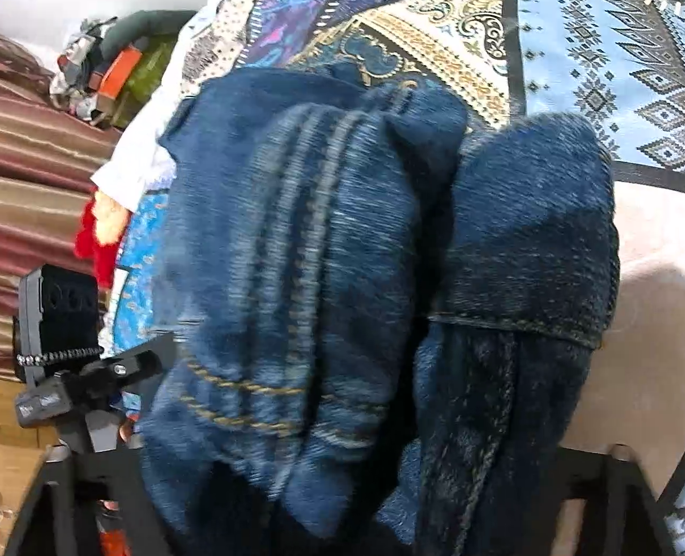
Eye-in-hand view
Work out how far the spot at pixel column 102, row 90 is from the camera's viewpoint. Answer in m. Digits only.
0.921

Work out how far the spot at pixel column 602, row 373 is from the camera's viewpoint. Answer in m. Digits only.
0.073

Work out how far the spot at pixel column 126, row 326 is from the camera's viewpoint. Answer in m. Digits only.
0.370

